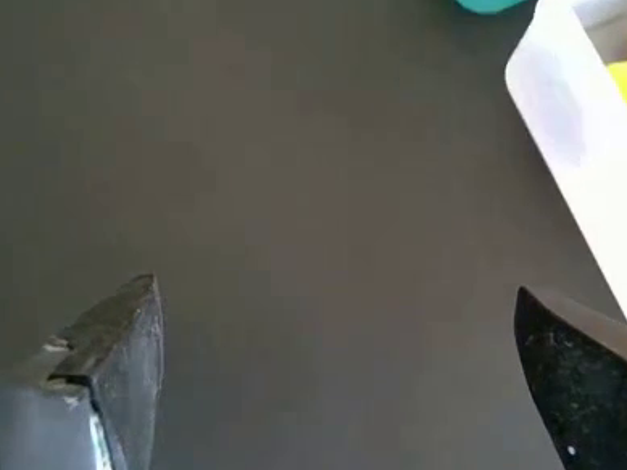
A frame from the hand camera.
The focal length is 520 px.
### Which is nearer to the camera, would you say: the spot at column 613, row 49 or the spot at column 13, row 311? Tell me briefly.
The spot at column 13, row 311 is nearer.

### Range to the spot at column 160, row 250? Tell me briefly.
Around 23.8 cm.

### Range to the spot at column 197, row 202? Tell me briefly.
Approximately 24.4 cm.

